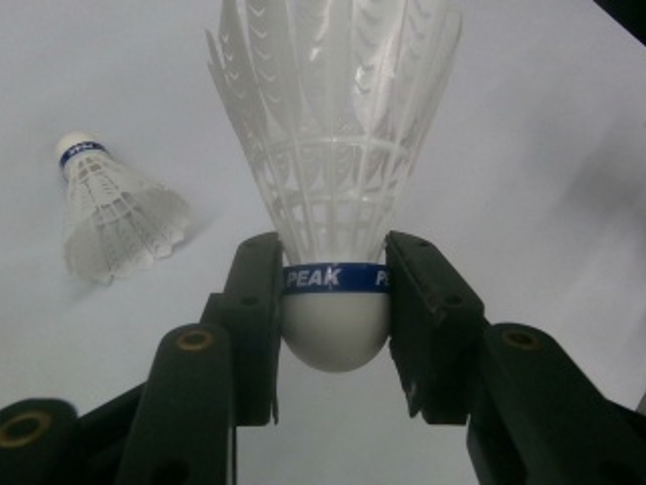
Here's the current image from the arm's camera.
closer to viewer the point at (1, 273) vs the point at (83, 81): the point at (1, 273)
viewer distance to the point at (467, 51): 14.4 in
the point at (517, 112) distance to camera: 14.2 in
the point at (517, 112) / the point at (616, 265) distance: 5.4 in
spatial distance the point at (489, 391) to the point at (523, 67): 15.1 in
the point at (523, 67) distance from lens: 15.0 in
